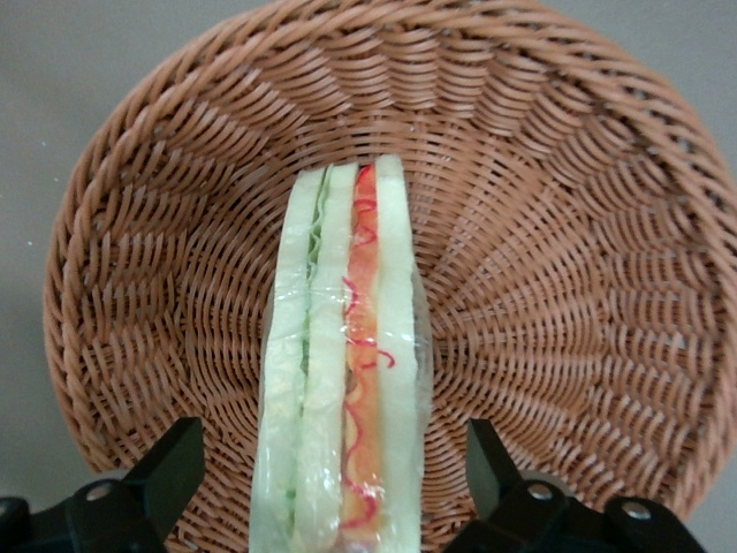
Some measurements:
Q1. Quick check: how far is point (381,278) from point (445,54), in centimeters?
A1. 8.5 centimeters

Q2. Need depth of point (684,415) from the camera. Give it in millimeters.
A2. 190 millimeters

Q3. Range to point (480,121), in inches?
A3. 7.6 inches

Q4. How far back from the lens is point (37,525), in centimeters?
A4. 10.0 centimeters

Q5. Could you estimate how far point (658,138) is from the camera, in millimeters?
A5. 152 millimeters

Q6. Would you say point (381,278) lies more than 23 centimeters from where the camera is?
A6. no

